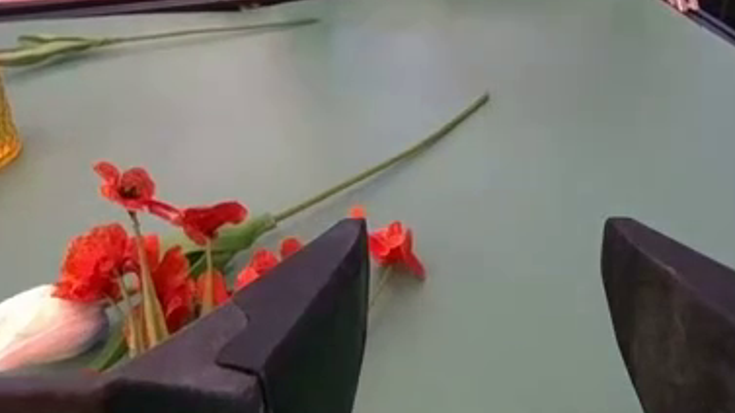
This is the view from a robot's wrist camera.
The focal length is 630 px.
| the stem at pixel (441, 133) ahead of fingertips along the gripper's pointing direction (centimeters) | 30 |
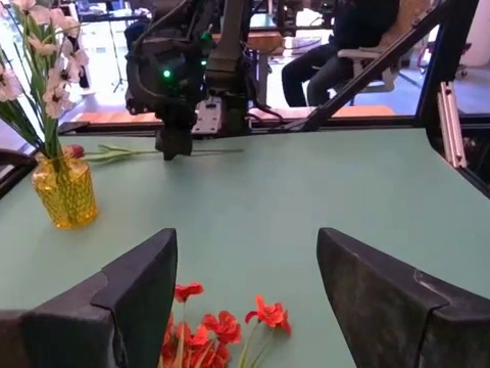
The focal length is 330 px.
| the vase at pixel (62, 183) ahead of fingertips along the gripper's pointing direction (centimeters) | 30 |
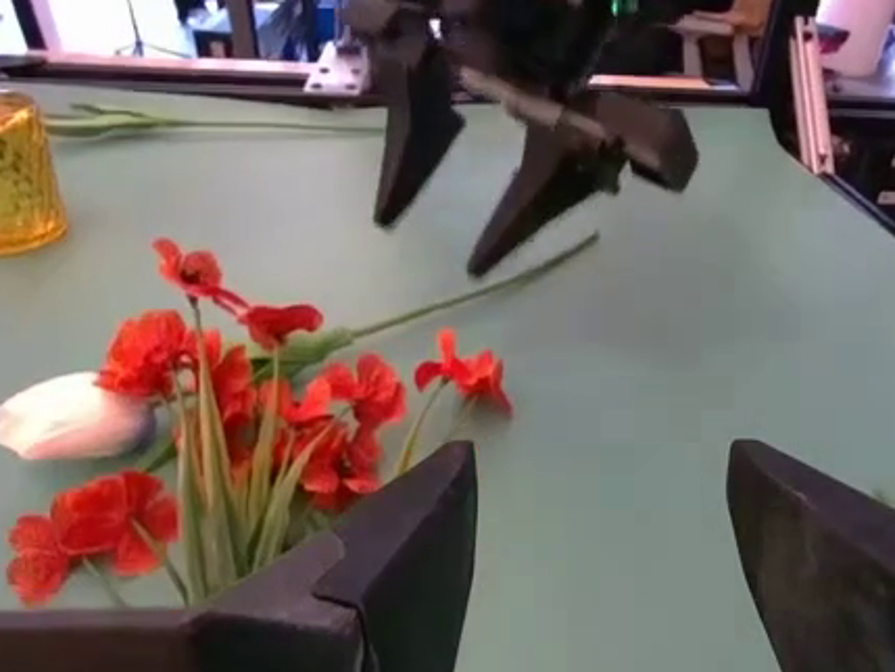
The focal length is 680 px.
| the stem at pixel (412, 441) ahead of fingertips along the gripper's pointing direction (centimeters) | 14 |
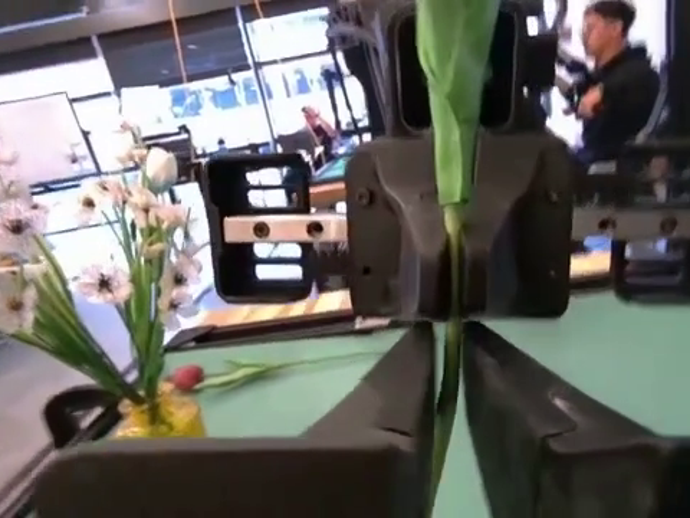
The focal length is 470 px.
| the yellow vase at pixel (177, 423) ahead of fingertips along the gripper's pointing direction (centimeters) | 24 |
